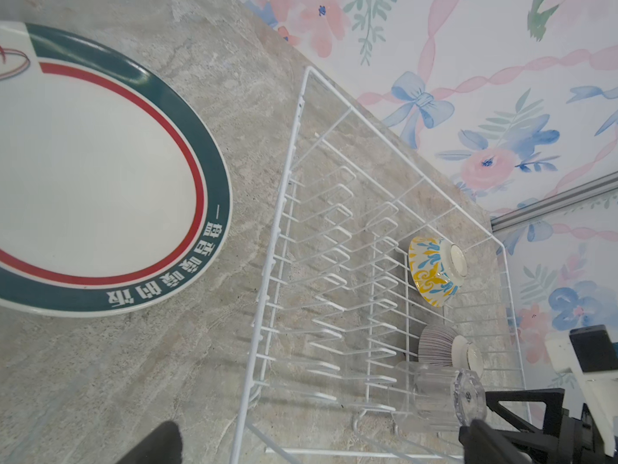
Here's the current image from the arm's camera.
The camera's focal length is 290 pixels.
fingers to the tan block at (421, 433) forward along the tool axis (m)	not in view
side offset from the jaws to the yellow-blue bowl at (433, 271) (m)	right 0.179
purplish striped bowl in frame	yes
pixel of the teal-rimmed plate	(48, 172)
